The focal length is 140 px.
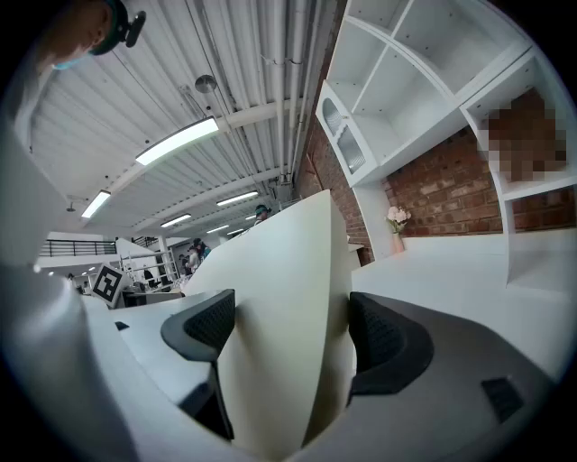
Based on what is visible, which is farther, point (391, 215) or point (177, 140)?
point (177, 140)

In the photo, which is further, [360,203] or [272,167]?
[272,167]

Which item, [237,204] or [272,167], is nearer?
[272,167]

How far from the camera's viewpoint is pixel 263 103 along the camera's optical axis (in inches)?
59.29

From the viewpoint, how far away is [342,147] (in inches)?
30.29

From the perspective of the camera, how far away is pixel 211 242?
4640 mm

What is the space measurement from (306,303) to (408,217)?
0.966 meters

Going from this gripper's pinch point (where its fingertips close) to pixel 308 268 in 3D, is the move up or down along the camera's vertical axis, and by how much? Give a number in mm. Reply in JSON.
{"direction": "up", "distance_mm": 27}

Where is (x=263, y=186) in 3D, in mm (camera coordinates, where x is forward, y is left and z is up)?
(4166, 845, 1262)

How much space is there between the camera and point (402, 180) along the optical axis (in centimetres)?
71.7

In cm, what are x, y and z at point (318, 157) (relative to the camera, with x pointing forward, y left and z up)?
(186.4, -41.3, 101.2)

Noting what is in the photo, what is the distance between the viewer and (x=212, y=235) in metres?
4.656

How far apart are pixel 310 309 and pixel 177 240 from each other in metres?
6.304

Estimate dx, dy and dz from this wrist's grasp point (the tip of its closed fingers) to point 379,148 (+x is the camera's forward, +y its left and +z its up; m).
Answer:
(0.440, -0.438, 0.433)

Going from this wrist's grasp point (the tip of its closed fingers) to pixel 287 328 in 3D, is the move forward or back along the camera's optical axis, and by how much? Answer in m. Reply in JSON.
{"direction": "back", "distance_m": 0.045}

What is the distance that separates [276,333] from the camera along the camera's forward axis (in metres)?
0.062

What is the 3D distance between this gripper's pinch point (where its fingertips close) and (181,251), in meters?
6.144

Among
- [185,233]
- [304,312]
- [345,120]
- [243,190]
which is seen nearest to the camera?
[304,312]

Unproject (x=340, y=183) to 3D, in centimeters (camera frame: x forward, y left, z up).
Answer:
(154.8, -59.6, 51.3)

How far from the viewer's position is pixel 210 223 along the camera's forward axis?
458.9cm

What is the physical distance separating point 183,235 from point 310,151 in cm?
526.7

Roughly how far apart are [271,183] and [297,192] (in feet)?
2.784

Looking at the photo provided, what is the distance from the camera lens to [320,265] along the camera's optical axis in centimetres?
7.7

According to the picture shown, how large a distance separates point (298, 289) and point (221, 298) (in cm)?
4.7

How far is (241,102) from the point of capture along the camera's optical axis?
1.390 meters

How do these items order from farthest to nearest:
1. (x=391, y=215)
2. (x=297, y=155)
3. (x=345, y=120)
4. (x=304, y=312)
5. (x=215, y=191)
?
(x=215, y=191) → (x=297, y=155) → (x=391, y=215) → (x=345, y=120) → (x=304, y=312)

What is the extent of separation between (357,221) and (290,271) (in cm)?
155.3
